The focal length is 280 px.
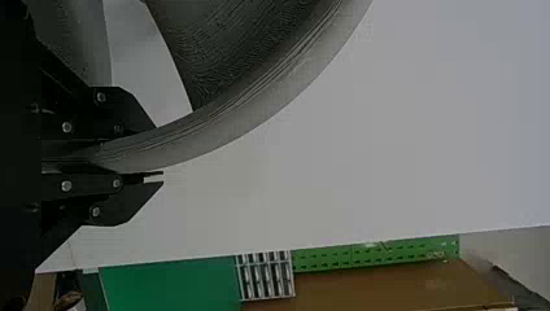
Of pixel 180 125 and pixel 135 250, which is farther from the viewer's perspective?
pixel 135 250

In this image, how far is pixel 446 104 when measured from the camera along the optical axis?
298mm

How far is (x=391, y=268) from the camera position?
1.271 metres

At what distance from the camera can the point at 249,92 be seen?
9.8cm

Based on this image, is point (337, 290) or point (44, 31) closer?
point (44, 31)

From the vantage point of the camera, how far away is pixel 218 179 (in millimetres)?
322

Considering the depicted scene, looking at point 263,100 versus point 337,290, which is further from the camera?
point 337,290

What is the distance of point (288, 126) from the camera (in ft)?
1.012

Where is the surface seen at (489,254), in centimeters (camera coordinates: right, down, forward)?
(103.5, 46.9, 134.3)

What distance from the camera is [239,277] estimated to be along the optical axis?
1.147m

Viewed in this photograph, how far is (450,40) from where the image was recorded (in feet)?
0.939

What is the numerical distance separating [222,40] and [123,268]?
39.7 cm

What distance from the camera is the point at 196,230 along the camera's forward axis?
33.4 cm

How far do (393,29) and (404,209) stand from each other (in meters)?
0.197

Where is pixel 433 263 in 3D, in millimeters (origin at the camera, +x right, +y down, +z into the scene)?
(720, 484, 1269)

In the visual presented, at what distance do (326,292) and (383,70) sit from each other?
111.2 cm

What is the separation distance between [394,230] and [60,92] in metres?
0.331

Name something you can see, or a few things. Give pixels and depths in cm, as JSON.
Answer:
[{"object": "metal rack", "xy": [266, 275], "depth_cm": 113.9}]
